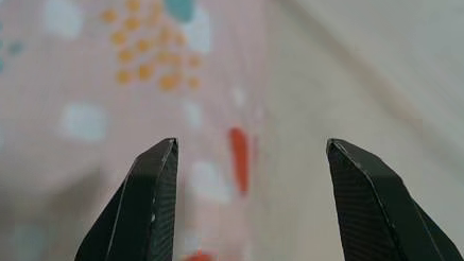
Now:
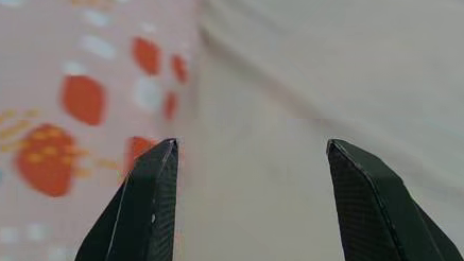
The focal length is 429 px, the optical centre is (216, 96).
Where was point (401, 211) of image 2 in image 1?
on the gripper
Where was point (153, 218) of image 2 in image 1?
on the gripper
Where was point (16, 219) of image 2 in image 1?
out of view
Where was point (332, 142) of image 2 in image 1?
on the gripper
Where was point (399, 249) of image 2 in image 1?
on the gripper
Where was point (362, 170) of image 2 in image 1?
on the gripper
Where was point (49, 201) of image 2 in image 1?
out of view
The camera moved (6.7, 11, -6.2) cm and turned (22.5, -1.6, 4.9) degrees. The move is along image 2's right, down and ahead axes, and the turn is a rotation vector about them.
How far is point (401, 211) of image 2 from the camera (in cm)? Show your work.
In image 1: it moves with the camera, so can't triangulate
Depth by eye ≈ 7.9 cm
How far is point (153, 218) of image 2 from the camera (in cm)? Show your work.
In image 1: it moves with the camera, so can't triangulate
Depth by eye ≈ 8.0 cm
